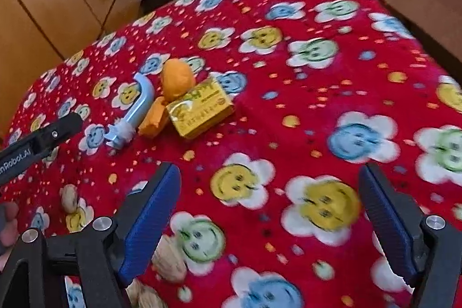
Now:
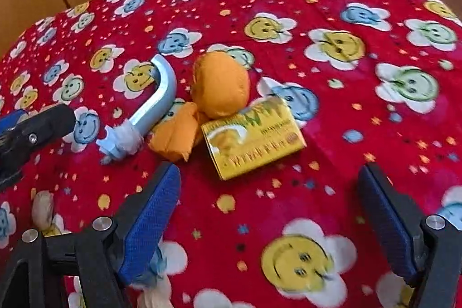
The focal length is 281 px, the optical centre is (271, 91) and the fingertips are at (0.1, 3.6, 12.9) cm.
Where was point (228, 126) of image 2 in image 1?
[181, 102]
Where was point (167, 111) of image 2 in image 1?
[149, 108]
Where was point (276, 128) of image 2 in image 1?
[210, 97]
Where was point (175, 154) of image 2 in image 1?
[151, 127]
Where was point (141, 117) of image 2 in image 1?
[132, 115]
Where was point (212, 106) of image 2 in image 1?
[169, 92]
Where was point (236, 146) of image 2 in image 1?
[187, 113]
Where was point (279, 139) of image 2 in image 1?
[213, 103]
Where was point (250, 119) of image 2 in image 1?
[194, 95]
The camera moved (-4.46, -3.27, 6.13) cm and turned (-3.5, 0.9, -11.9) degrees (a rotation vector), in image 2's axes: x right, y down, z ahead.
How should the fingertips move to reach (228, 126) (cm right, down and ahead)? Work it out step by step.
In image 1: (181, 102)
Lens distortion: small
Without the rotation = (181, 102) rotated by (3.5, -0.9, 11.9) degrees = (177, 66)
Disparity in y = 66 - 126 = -60 px
Pixels from centre = 66 - 91 = -25 px
Depth = (focal length * move down - pixels from centre * move ahead) / disparity = (281 * (-3.27) - (-25) * 6.13) / (-60) = (-918.87 - (-153.25)) / (-60) = -765.62 / (-60) = 12.8 cm
Right of the camera = (x - centre x) * depth / focal length = (228 - 271) * 12.8 / 281 = -2.0 cm
Down from the camera = (y - centre y) * depth / focal length = (126 - 91) * 12.8 / 281 = 1.6 cm
From the fingertips = (right, down, depth) - fingertips = (-2.0, 1.6, 12.8) - (0.1, 3.6, 12.9) = (-2.1, -2.0, -0.1) cm
Between the fingers? no
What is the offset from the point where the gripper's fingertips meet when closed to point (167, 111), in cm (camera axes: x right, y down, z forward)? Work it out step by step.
In image 1: (149, 108)
Lens distortion: small
Without the rotation = (149, 108) rotated by (3.5, -0.9, 11.9) degrees = (145, 65)
Disparity in y = 65 - 111 = -46 px
Pixels from centre = 65 - 91 = -26 px
Depth = (focal length * move down - pixels from centre * move ahead) / disparity = (281 * (-3.27) - (-26) * 6.13) / (-46) = (-918.87 - (-159.38)) / (-46) = -759.49 / (-46) = 16.5 cm
Right of the camera: about -6.4 cm
Down from the camera: about 1.3 cm
From the fingertips = (right, down, depth) - fingertips = (-6.4, 1.3, 16.5) - (0.1, 3.6, 12.9) = (-6.5, -2.3, 3.6) cm
Between the fingers? no
